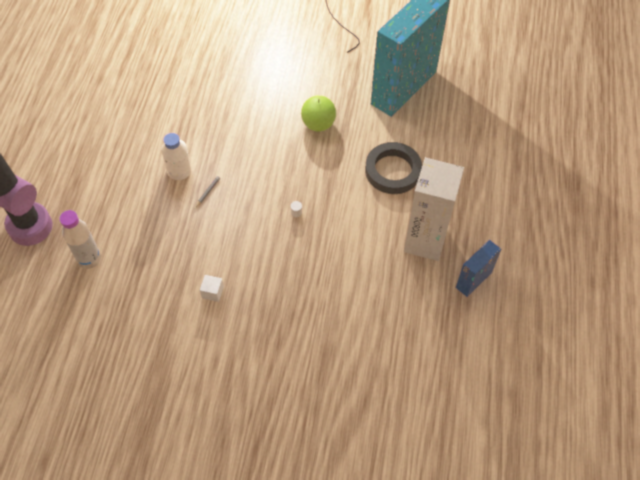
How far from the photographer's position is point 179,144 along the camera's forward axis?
4.896ft

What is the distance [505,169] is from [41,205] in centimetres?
91.3

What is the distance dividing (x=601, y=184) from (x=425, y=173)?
0.45 m

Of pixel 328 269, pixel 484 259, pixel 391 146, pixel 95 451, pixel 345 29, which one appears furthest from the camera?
pixel 345 29

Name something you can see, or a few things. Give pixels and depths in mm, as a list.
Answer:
- box [432, 208]: 1329 mm
- cube [211, 288]: 1398 mm

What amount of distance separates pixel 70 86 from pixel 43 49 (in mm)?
134

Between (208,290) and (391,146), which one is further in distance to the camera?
(391,146)

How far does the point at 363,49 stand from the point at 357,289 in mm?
604

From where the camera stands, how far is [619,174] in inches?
61.87

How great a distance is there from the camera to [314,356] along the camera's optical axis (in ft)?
4.48

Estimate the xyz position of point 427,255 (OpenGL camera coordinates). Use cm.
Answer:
(20.1, -2.9, -146.0)

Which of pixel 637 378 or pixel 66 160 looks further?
pixel 66 160

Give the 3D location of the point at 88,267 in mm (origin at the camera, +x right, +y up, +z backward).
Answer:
(-430, -51, -1450)

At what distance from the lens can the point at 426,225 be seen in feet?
4.52

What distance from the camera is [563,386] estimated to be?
1.34m

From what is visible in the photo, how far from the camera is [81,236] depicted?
4.492 ft

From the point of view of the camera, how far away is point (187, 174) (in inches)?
61.32

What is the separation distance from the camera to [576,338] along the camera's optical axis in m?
1.39
